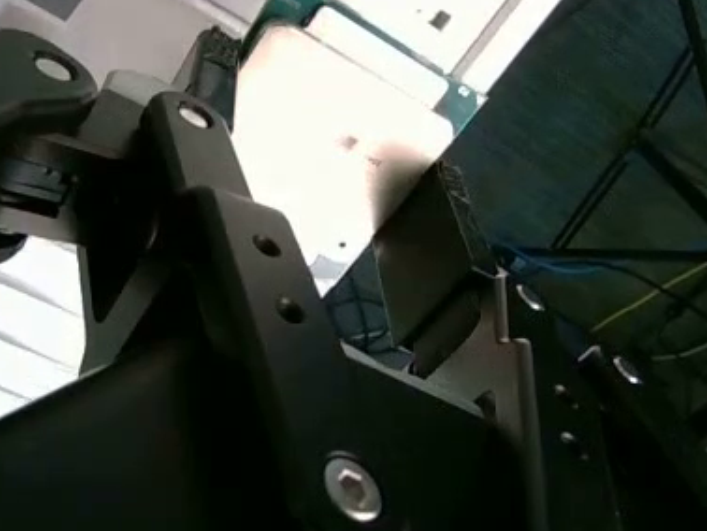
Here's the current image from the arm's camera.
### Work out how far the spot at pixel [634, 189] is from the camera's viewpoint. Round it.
1.37 meters

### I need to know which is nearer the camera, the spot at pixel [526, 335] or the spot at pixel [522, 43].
The spot at pixel [526, 335]

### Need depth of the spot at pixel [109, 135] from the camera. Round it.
0.11 meters

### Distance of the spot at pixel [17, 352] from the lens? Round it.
0.42 meters

